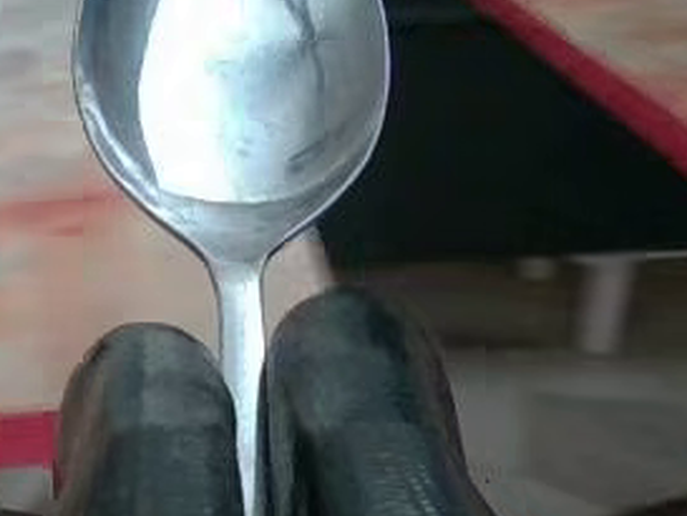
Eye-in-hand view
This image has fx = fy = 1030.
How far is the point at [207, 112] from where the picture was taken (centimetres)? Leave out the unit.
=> 12.5
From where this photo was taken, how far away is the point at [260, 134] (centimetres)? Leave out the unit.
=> 12.6
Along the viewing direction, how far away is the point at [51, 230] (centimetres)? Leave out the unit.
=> 33.0
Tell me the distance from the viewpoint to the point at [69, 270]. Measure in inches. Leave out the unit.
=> 12.0
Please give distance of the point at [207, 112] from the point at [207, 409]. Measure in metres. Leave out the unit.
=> 0.053
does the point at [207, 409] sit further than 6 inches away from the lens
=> No.
